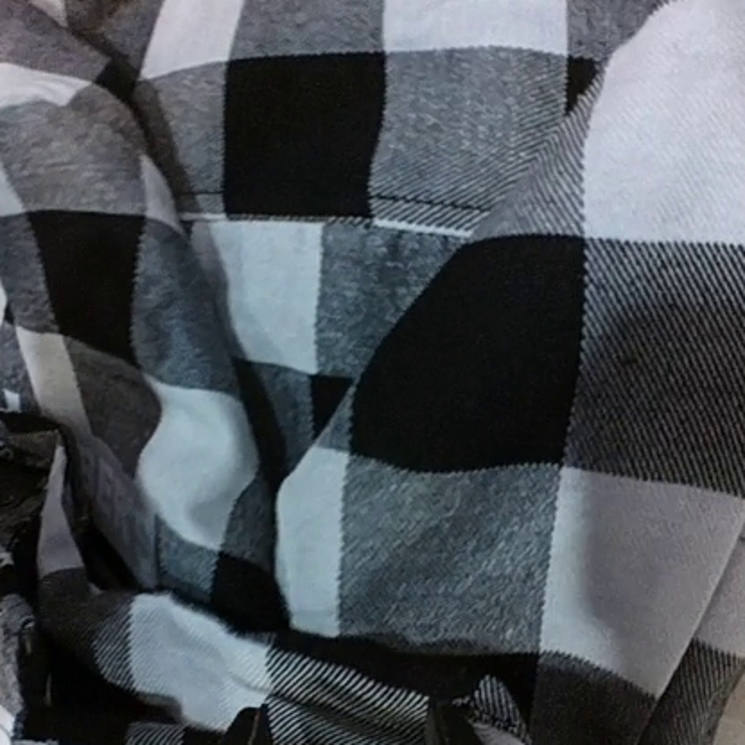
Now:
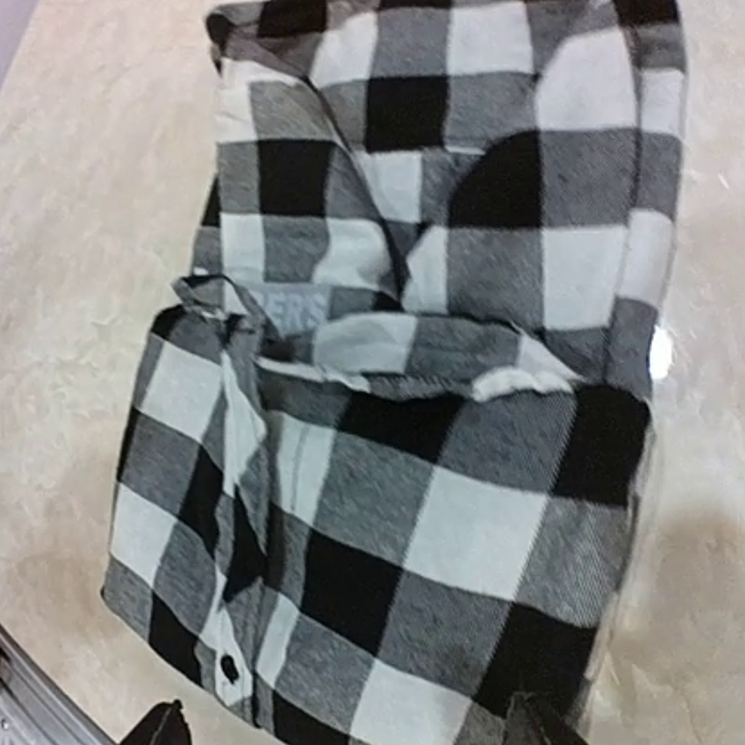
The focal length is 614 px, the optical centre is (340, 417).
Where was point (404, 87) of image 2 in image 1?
[297, 75]
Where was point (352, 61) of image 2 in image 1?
[211, 26]
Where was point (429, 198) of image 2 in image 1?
[335, 329]
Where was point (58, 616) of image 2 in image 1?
out of view
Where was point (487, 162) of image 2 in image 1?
[448, 295]
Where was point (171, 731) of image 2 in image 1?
on the gripper
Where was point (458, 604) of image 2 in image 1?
out of view
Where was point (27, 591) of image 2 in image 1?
out of view
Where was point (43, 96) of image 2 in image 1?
out of view
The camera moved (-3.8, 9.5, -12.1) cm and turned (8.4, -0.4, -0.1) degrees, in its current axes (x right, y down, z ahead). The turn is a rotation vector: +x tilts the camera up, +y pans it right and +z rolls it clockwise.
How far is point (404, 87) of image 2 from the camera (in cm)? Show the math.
Match in image 1: (297, 75)
Lens distortion: too large to triangulate
Estimated depth ≈ 25.4 cm
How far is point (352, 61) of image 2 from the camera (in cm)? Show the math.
Match in image 1: (211, 26)
Lens distortion: too large to triangulate
Estimated depth ≈ 26.5 cm
